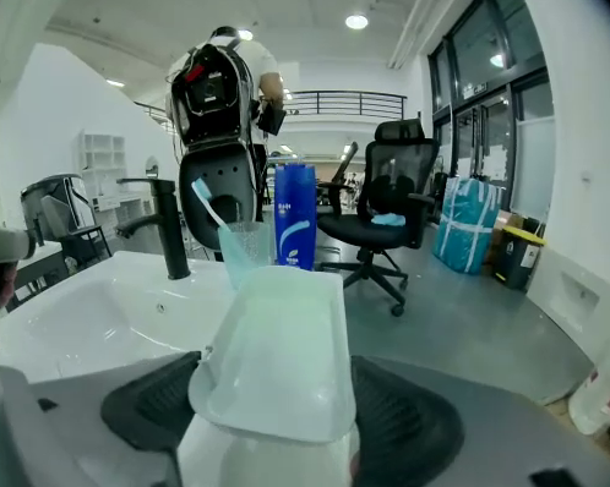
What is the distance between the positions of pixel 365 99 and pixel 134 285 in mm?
6100

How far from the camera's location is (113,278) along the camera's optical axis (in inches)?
10.41

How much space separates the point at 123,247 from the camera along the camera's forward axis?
1754mm

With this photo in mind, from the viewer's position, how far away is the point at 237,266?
0.842ft

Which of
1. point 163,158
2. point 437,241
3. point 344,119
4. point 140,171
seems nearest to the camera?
point 437,241

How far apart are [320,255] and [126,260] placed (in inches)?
58.55

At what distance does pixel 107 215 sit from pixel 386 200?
3591 mm

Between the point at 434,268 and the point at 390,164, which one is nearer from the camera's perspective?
the point at 390,164

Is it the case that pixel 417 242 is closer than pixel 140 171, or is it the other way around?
pixel 417 242

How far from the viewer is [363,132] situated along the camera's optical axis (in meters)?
4.710

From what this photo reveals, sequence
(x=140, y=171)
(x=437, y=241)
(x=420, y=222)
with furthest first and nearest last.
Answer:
(x=140, y=171) → (x=437, y=241) → (x=420, y=222)

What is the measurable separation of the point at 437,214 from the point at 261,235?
4610 millimetres

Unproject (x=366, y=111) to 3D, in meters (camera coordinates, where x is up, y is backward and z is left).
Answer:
(3.609, -4.571, -1.764)

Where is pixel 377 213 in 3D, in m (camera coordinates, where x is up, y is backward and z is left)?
(0.201, -1.208, -0.482)

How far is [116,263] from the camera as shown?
1.050ft

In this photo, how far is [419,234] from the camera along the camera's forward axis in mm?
915

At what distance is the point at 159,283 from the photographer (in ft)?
0.889

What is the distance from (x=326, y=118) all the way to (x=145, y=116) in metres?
4.333

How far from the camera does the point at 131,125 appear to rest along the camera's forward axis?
2.360 m

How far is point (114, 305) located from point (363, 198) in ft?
4.540

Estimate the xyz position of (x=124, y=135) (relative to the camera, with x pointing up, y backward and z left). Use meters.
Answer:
(2.133, -2.230, 3.187)

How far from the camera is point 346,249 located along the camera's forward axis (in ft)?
6.225

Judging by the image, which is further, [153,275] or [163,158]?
[163,158]
